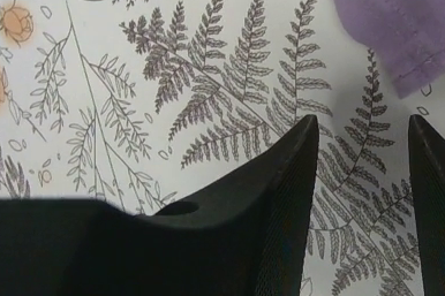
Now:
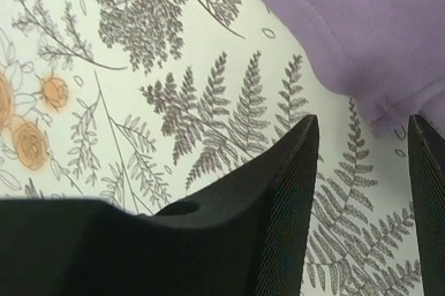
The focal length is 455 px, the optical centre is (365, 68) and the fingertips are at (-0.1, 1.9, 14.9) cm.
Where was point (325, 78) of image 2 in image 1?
[347, 20]
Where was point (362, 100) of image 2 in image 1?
[390, 49]
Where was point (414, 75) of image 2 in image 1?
out of view
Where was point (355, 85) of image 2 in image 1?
[385, 30]
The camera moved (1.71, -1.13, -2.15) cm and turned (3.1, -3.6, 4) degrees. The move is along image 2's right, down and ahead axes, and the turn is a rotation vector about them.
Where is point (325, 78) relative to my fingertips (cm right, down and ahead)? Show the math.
Same point in image 1: (347, 20)
Lens distortion: small
Corrected for the turn = (347, 20) rotated by (-3.1, 3.6, -4) degrees = (373, 45)
Parallax in x = 373 - 325 = 48 px
Pixels from centre = 373 - 365 = 8 px
Depth = (focal length · move right - pixels from centre · move ahead) / parallax = (455 · 1.71 - 8 · (-2.15)) / 48 = (778.05 - (-17.2)) / 48 = 795.25 / 48 = 16.6 cm
Right of the camera = (x - centre x) · depth / focal length = (325 - 365) · 16.6 / 455 = -1.5 cm
Down from the camera = (y - centre y) · depth / focal length = (78 - 68) · 16.6 / 455 = 0.4 cm
From the fingertips = (right, down, depth) - fingertips = (-1.5, 0.4, 16.6) - (-0.1, 1.9, 14.9) = (-1.4, -1.5, 1.7) cm
Between the fingers? no
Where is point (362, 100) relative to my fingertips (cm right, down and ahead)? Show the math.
Same point in image 1: (390, 49)
Lens distortion: small
Corrected for the turn = (390, 49) rotated by (-3.1, 3.6, -4) degrees = (418, 71)
Parallax in x = 418 - 362 = 56 px
Pixels from centre = 418 - 365 = 53 px
Depth = (focal length · move right - pixels from centre · move ahead) / parallax = (455 · 1.71 - 53 · (-2.15)) / 56 = (778.05 - (-113.95)) / 56 = 892 / 56 = 15.9 cm
Right of the camera = (x - centre x) · depth / focal length = (362 - 365) · 15.9 / 455 = -0.1 cm
Down from the camera = (y - centre y) · depth / focal length = (100 - 68) · 15.9 / 455 = 1.1 cm
From the fingertips = (right, down, depth) - fingertips = (-0.1, 1.1, 15.9) - (-0.1, 1.9, 14.9) = (0.0, -0.8, 1.0) cm
Between the fingers? maybe
